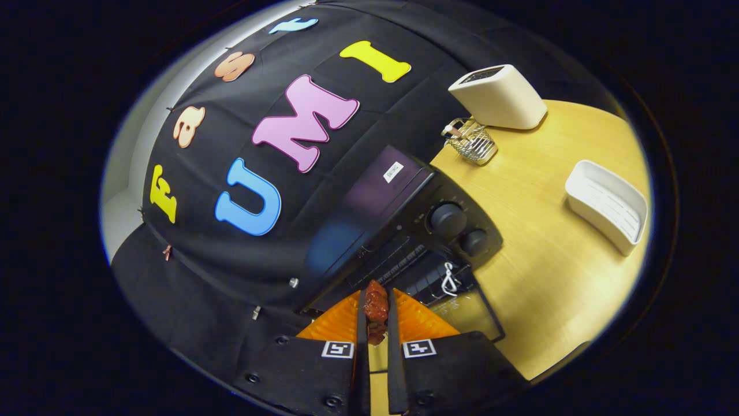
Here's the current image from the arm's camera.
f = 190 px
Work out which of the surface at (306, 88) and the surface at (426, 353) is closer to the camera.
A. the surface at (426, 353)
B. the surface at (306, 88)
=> A.
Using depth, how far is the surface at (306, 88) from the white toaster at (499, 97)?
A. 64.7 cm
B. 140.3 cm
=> A.
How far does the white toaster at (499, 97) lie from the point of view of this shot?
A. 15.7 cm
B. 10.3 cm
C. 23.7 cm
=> C.
